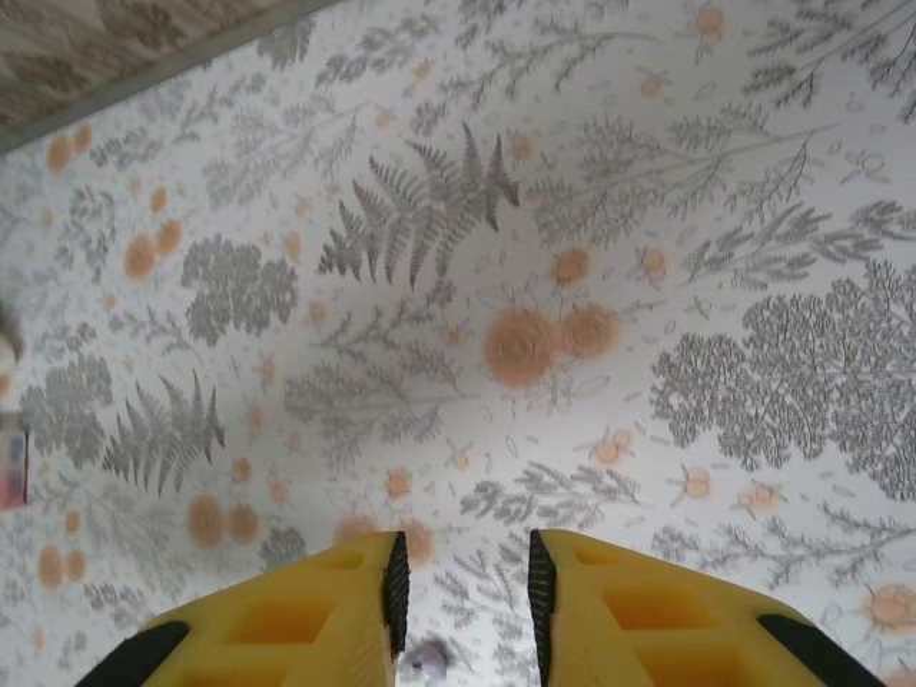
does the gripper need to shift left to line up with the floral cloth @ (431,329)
yes
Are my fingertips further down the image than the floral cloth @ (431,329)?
yes
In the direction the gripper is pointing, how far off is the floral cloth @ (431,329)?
26 cm
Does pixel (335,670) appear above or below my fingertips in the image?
below
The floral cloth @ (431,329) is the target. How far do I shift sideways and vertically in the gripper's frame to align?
left by 2 cm, down by 7 cm
